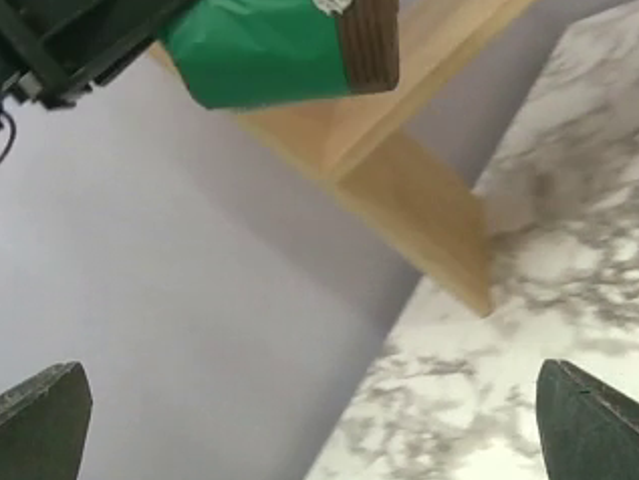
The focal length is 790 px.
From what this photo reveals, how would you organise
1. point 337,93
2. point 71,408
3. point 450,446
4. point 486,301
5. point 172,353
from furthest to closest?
1. point 172,353
2. point 486,301
3. point 450,446
4. point 337,93
5. point 71,408

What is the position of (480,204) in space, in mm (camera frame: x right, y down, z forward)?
(183, -39, 896)

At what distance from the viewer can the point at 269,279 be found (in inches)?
33.84

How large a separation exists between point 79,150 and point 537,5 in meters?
0.59

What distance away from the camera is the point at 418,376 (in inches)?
30.92

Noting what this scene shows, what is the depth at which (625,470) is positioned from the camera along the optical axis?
0.332 feet

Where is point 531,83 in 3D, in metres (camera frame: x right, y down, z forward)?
(0.265, -0.195, 0.994)

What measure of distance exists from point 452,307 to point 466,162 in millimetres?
221

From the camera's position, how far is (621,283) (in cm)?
62.5

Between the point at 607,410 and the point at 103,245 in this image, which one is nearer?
the point at 607,410

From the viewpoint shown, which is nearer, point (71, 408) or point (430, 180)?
point (71, 408)

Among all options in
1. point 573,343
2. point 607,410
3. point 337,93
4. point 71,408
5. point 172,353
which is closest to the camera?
point 607,410

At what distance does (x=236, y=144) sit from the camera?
33.18 inches

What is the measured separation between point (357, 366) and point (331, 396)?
0.05m

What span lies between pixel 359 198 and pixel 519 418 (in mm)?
229

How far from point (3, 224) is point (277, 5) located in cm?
47.3

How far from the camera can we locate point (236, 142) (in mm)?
843

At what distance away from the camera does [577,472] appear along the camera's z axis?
0.12m

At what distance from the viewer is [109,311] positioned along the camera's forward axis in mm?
786

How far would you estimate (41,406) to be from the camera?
126mm

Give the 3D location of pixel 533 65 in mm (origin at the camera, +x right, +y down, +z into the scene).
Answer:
(269, -218, 998)

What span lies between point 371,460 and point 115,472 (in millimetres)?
259

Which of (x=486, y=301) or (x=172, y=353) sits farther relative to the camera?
(x=172, y=353)
